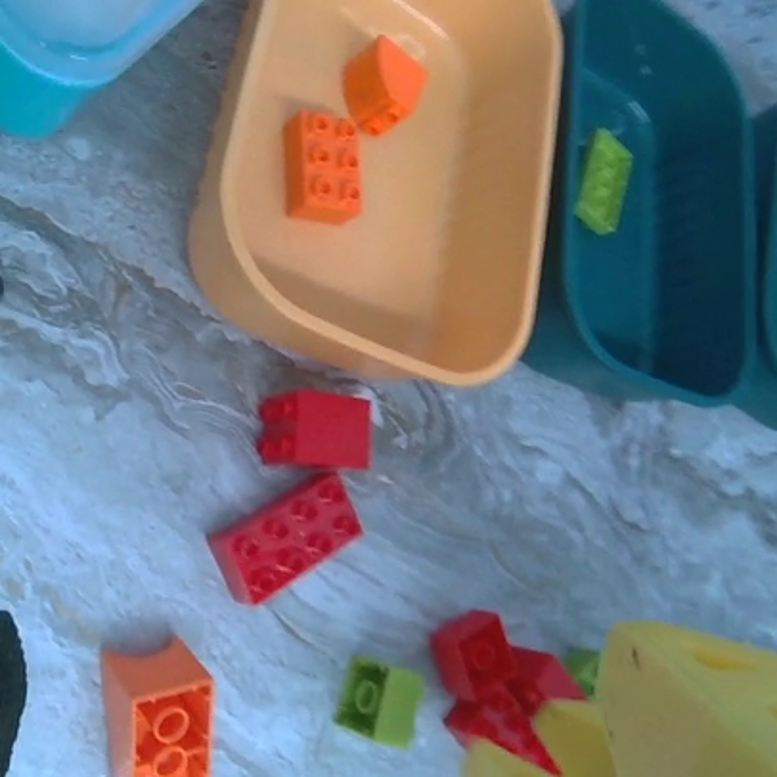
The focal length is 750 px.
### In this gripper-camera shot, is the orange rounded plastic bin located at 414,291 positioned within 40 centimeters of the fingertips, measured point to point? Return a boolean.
True

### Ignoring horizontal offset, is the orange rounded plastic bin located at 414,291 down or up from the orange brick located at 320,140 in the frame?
down

